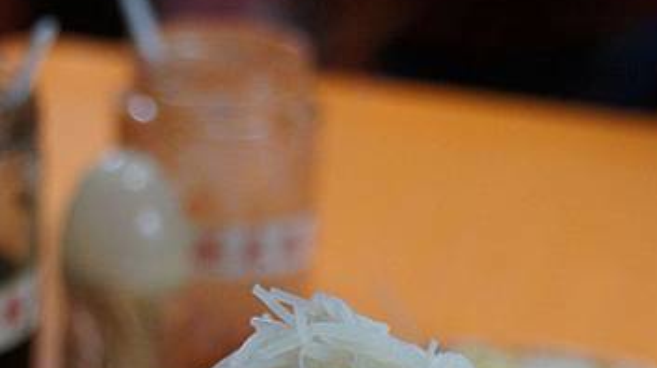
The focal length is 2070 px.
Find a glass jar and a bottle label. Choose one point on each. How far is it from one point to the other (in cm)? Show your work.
Glass jar: at (231, 168), depth ≈ 70.4 cm
Bottle label: at (255, 249), depth ≈ 70.2 cm
Gap across the image ≈ 2.9 cm
Depth gap = 70.4 - 70.2 = 0.2 cm
Straight-line distance = sqrt(gap across the image^2 + depth gap^2) = sqrt(2.9^2 + 0.2^2) = 2.9 cm
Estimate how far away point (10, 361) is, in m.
0.65
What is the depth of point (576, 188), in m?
0.90
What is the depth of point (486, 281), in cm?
80.4
